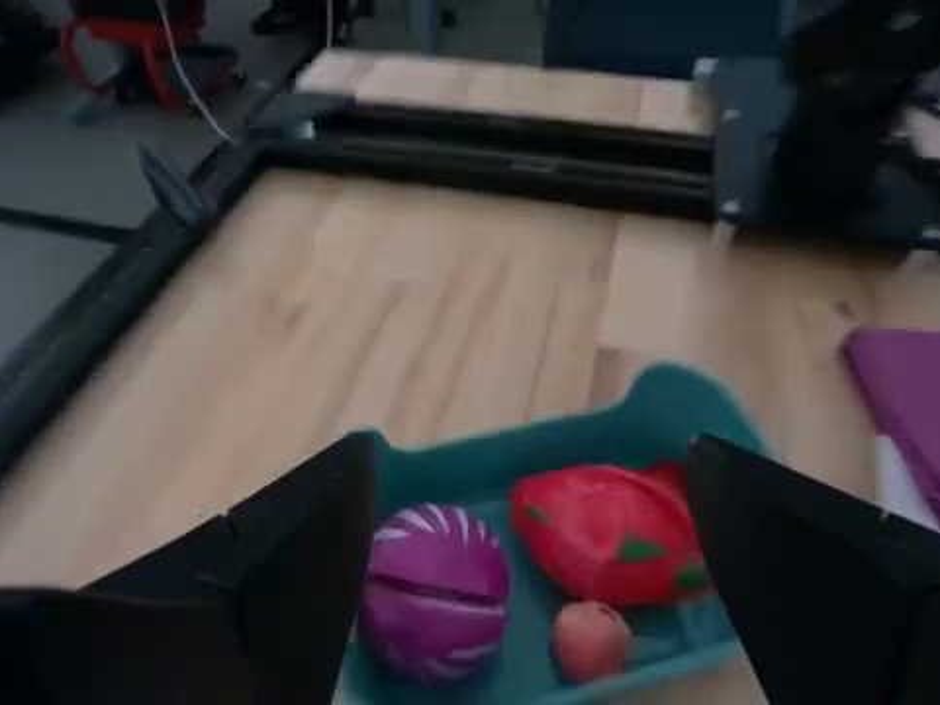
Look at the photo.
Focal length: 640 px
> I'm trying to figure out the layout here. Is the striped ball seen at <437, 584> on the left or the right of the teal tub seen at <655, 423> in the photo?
Left.
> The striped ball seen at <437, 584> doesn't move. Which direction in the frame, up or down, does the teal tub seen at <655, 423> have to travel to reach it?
Down.
